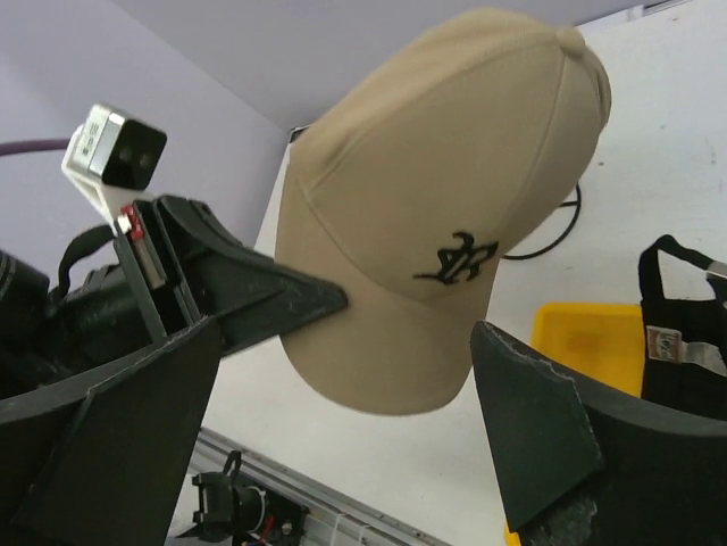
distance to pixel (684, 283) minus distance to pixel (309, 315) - 20 centimeters.
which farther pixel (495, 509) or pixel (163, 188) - Pixel (163, 188).
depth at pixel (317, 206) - 25 centimeters.
